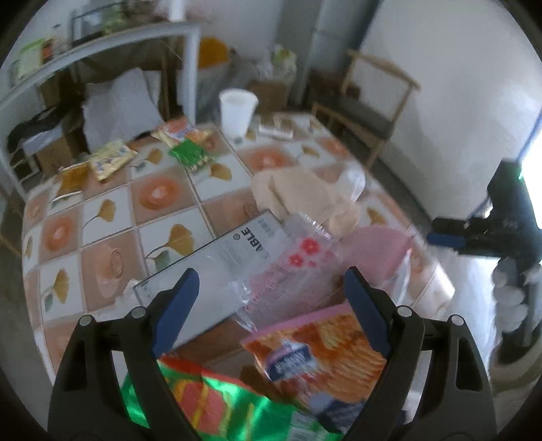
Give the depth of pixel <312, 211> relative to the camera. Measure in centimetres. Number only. 22.4
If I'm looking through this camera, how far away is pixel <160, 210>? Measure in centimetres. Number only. 26.6
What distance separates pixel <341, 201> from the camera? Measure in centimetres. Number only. 22.2
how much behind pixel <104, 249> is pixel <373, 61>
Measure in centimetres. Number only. 59.6
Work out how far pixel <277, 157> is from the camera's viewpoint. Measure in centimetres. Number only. 38.5
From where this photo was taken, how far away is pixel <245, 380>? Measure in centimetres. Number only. 15.9
